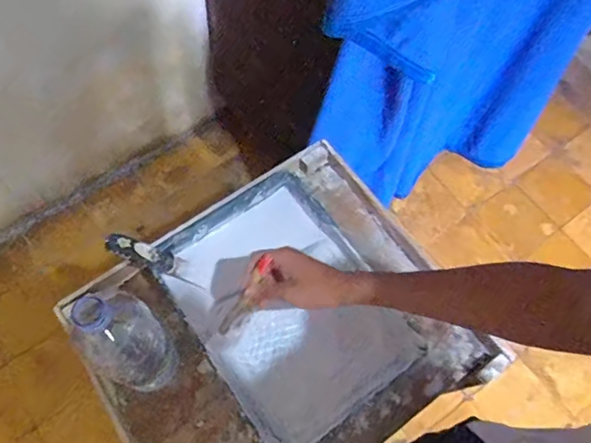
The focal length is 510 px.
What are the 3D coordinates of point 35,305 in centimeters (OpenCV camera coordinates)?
(-77.9, 25.3, 148.0)

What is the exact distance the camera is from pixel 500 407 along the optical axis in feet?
4.99

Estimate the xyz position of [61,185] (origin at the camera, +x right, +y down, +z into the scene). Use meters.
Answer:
(-0.721, -0.112, 1.520)

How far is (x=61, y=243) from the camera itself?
1522 mm

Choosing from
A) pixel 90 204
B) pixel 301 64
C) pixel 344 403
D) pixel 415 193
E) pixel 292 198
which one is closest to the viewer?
pixel 344 403

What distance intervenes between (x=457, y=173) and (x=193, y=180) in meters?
0.89

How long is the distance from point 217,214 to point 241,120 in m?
0.85

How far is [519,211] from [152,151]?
1.24 meters

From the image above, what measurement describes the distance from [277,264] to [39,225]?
1.15m

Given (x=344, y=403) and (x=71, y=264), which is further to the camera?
(x=71, y=264)

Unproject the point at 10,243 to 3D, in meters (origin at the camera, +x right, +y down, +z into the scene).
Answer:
(-0.859, 0.067, 1.476)

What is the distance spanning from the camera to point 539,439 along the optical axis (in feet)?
1.72

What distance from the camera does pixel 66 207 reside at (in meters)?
1.53

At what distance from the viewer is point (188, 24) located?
1.36 m

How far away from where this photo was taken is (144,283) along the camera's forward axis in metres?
0.80

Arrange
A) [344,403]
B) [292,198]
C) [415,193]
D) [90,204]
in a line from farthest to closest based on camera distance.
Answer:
1. [415,193]
2. [90,204]
3. [292,198]
4. [344,403]

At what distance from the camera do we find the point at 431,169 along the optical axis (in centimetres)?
175.8

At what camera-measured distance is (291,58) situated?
4.560 feet

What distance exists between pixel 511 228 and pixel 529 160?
0.27 meters

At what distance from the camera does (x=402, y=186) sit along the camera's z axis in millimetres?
1702

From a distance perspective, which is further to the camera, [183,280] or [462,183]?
[462,183]

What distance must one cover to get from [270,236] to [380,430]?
0.33 meters
